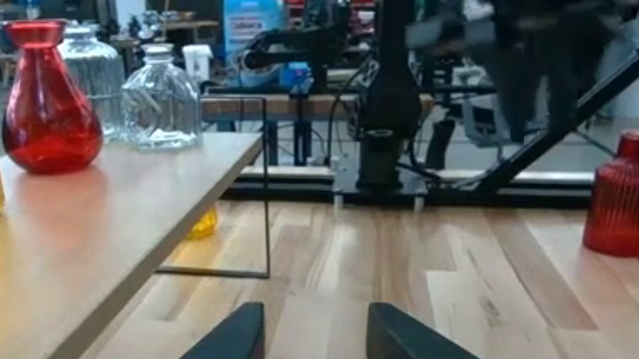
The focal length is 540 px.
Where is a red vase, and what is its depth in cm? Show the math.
Location: (54, 134)
Edge pixels: (53, 20), (53, 172)
Span in the image = 172 - 20 = 152 px
Physical span ≈ 10.3 cm
Distance = focal length * physical span / span in the image = 540 * 10.3 / 152 = 36.6 cm
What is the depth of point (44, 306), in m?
0.200
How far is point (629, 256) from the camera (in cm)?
56.8
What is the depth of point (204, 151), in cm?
44.0
